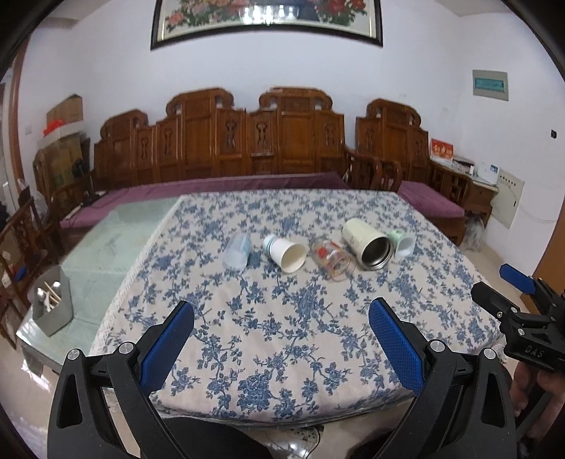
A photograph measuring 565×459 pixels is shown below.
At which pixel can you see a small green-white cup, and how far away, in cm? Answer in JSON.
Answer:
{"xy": [403, 244], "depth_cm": 51.2}

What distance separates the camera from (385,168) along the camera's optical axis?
41.57 inches

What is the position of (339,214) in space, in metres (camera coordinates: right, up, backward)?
(0.197, 0.089, -0.725)

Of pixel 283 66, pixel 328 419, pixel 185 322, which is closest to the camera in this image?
pixel 185 322

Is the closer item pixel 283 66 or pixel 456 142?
pixel 283 66

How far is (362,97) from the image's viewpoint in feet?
4.34

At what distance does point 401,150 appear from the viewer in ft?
4.79

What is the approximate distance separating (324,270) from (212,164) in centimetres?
126.6

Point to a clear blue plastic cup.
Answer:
(237, 252)

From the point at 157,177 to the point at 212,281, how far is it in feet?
4.54

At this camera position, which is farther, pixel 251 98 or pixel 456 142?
pixel 456 142

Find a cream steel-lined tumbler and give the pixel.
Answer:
[367, 244]

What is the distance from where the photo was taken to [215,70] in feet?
3.82

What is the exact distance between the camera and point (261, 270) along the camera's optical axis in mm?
483

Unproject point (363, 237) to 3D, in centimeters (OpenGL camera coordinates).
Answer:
(18.3, 0.6, -46.9)

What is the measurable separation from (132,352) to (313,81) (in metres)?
1.72

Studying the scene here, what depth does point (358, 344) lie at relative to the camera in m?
0.32

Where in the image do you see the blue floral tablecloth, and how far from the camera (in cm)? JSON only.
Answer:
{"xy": [283, 318], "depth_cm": 37.5}

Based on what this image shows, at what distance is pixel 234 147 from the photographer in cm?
140.4

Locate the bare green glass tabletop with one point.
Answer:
(106,247)

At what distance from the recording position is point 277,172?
1480 mm

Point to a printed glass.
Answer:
[332, 260]

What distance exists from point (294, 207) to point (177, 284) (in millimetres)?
481
